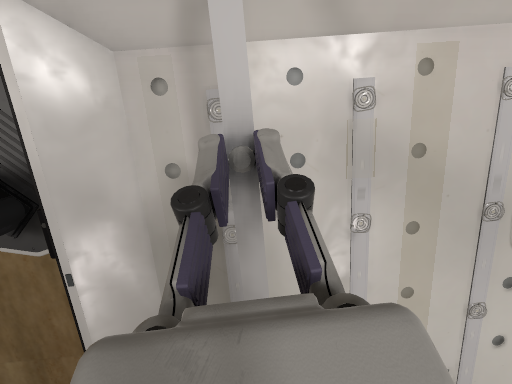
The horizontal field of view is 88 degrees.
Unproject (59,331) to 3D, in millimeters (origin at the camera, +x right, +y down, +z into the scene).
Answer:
(-881, 625, 1185)

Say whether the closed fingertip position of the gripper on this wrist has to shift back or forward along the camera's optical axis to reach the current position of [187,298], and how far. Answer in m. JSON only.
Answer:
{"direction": "back", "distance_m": 0.056}

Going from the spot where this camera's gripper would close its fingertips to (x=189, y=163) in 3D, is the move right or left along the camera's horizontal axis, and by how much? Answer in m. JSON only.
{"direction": "left", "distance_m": 0.049}

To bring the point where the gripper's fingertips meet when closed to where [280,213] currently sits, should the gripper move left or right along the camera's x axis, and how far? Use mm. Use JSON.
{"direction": "right", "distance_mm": 17}

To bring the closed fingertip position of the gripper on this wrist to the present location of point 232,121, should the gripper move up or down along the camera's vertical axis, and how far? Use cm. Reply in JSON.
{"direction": "up", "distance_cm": 2.6}

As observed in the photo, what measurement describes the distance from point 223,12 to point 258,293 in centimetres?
16.5

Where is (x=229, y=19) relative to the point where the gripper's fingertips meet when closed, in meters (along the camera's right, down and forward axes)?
(-0.006, -0.074, -0.003)

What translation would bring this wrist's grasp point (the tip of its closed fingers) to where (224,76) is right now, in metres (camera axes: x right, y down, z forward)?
(-0.009, -0.048, 0.004)

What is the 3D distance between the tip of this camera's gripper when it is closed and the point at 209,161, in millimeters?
22

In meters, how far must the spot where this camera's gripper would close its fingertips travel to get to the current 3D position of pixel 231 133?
0.024

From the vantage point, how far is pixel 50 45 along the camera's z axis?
0.588 ft

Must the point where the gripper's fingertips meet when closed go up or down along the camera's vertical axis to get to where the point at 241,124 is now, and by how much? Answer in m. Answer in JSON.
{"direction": "up", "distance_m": 0.025}

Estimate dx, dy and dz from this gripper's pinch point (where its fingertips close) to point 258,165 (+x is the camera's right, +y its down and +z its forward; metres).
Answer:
(0.008, 0.000, -0.007)

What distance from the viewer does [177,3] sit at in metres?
0.177

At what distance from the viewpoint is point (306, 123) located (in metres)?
0.219

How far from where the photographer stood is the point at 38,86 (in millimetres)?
180

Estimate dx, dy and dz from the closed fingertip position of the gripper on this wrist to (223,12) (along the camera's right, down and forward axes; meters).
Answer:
(-0.009, -0.076, -0.004)

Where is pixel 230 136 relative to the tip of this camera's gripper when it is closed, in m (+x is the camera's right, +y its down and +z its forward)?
(-0.007, -0.018, 0.013)
